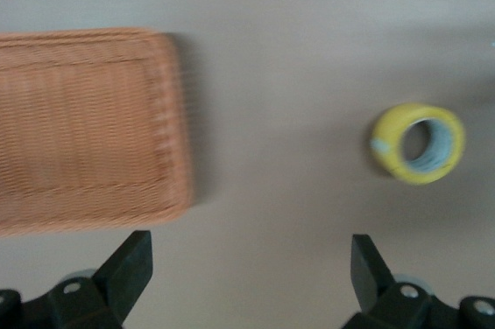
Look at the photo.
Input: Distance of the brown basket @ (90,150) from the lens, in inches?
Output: 18.4
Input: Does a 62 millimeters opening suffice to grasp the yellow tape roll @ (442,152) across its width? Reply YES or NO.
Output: NO
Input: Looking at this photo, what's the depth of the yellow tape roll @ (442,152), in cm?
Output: 48.4
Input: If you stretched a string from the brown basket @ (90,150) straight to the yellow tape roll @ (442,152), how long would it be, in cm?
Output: 49.6
